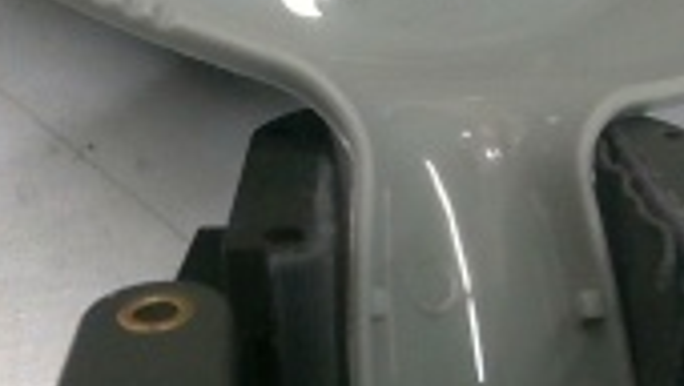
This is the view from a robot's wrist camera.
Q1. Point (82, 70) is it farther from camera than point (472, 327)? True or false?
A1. true

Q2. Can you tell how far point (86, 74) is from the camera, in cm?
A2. 12

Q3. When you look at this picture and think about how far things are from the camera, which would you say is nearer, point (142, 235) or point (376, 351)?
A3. point (376, 351)

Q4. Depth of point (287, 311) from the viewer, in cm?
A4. 8

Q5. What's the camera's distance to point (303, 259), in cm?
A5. 8

